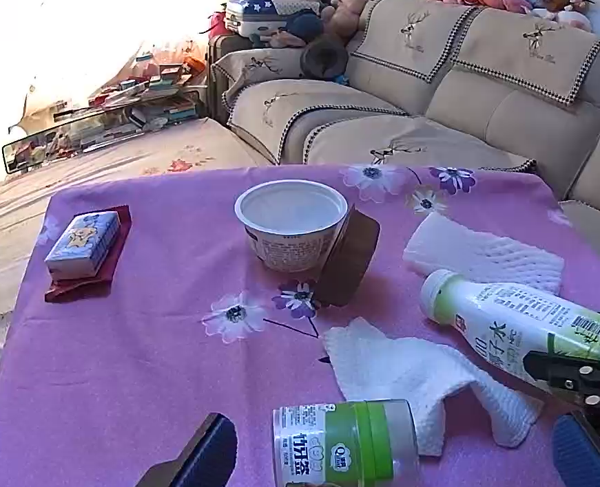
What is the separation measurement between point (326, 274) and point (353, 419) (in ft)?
0.42

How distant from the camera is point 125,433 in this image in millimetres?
230

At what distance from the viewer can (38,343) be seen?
29.1 cm

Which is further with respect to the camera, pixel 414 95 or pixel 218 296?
pixel 414 95

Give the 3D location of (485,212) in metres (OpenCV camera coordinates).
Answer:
(0.209, -0.040, 0.453)

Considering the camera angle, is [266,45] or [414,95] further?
[266,45]

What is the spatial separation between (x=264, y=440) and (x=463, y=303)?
0.16 meters

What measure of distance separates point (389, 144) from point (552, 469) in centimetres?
114.9

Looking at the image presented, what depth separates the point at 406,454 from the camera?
0.18 meters

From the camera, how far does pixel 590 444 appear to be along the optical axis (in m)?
0.07

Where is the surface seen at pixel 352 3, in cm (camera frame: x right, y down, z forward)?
(21.7, -135.2, 208.7)

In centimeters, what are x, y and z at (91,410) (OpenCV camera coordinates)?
(-14.4, 10.2, 24.3)

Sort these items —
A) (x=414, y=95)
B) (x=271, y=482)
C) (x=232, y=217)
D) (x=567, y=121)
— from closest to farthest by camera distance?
1. (x=271, y=482)
2. (x=232, y=217)
3. (x=567, y=121)
4. (x=414, y=95)

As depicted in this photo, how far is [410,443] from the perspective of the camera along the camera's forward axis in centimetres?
17.9

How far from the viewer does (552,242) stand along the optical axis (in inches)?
16.20

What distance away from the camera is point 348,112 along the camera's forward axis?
1584 millimetres

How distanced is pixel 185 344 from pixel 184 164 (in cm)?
170.4

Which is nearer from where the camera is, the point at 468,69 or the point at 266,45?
the point at 468,69

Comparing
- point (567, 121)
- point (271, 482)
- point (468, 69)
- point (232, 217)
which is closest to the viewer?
point (271, 482)

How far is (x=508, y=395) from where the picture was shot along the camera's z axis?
8.89 inches

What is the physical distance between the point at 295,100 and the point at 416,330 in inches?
59.85

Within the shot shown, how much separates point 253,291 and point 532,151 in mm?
1270

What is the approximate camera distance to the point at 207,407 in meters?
0.25
